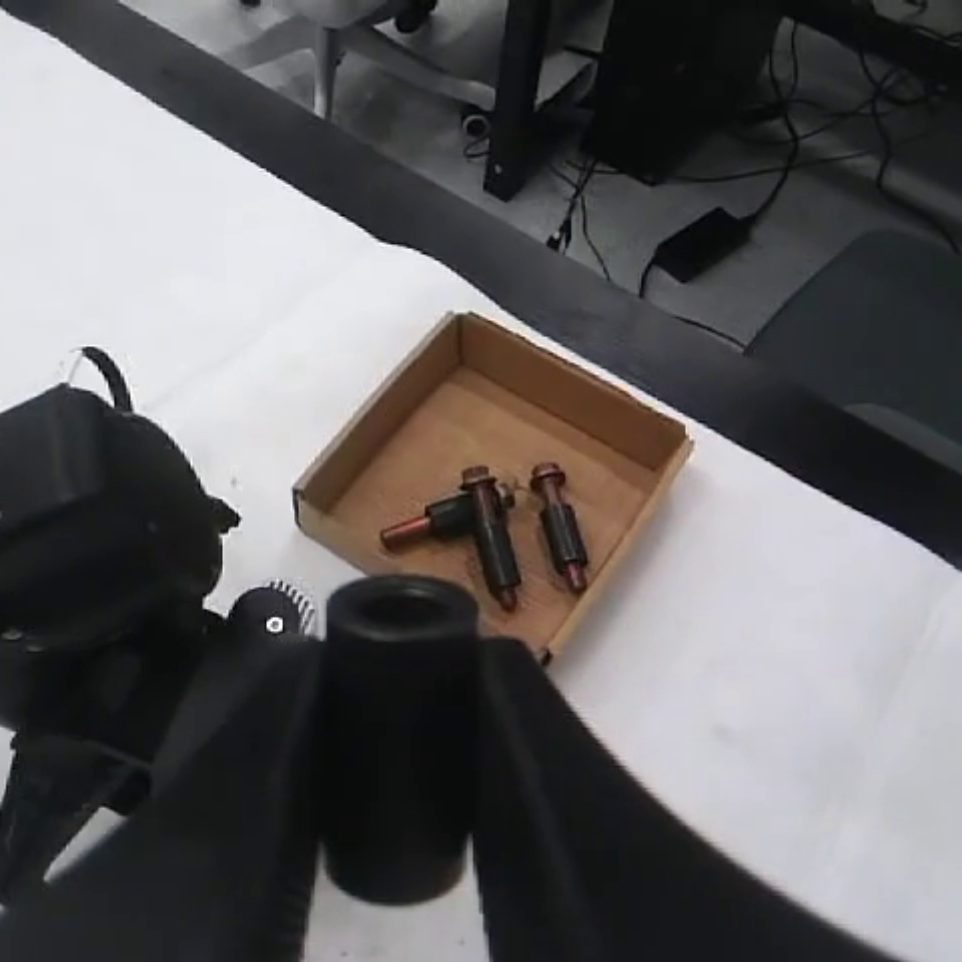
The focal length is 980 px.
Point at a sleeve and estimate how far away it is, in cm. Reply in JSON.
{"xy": [393, 802], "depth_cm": 10.7}
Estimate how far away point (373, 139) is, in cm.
175.9
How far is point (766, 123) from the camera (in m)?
1.83
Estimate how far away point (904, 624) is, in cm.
50.9
